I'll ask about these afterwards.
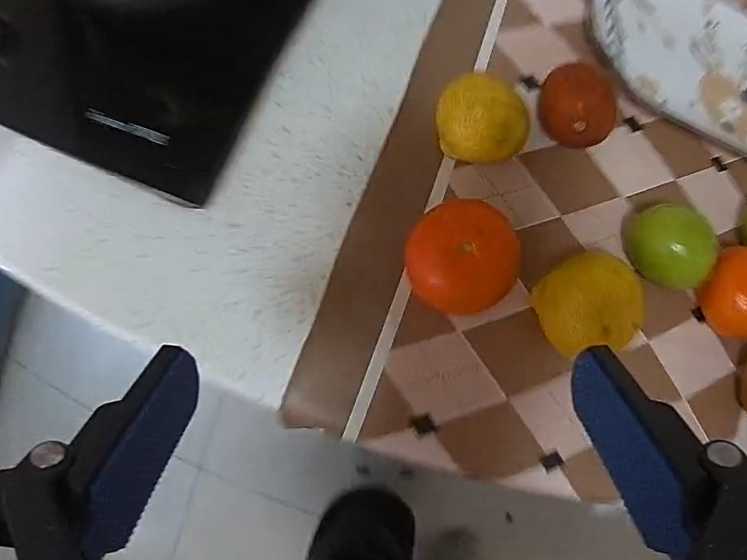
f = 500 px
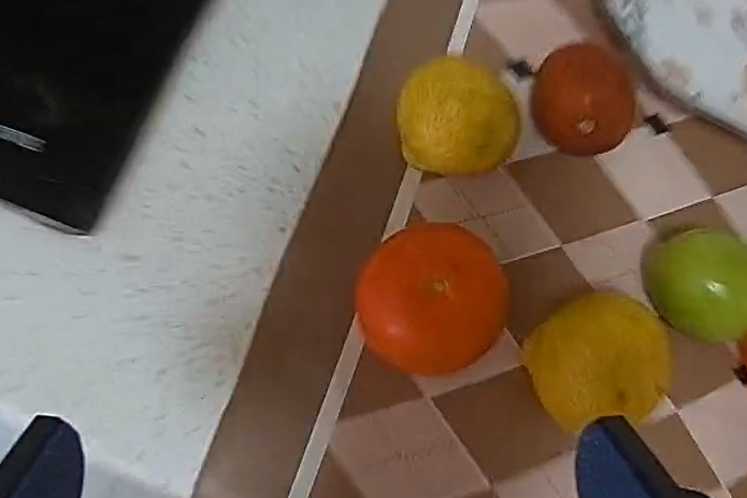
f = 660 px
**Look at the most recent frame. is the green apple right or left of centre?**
right

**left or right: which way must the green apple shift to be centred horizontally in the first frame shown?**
left

